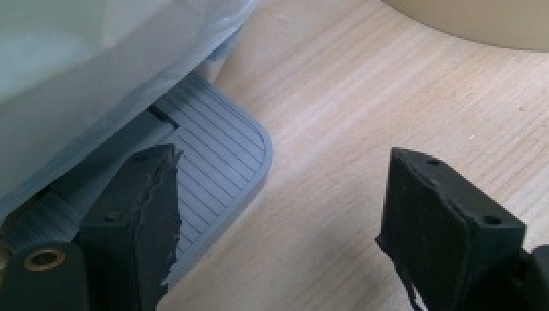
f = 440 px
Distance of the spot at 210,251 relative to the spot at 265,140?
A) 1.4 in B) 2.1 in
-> A
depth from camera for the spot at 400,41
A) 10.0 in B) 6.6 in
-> B
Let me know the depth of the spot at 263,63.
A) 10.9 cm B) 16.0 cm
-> B
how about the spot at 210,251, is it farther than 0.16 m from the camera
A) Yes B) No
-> B
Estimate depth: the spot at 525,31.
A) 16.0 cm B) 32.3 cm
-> A
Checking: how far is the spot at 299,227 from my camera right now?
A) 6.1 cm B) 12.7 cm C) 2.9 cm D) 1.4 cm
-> B
